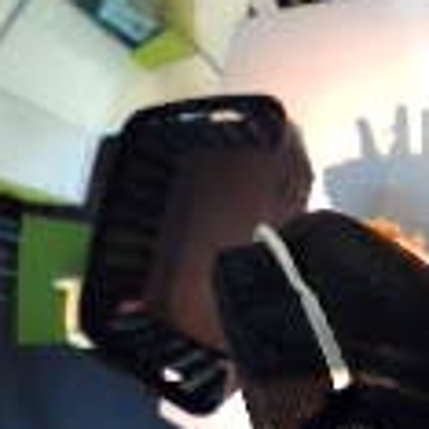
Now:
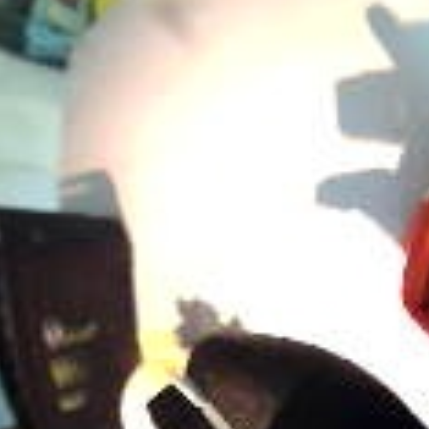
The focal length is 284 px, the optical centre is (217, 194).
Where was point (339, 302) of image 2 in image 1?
out of view
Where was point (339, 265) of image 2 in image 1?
out of view
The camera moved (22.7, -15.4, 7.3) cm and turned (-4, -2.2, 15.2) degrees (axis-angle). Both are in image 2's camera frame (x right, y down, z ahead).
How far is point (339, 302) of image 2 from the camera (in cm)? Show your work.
Same point in image 1: out of view, so can't triangulate
Depth by eye ≈ 17.6 cm
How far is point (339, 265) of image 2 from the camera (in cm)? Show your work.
Same point in image 1: out of view, so can't triangulate
Depth by eye ≈ 17.9 cm
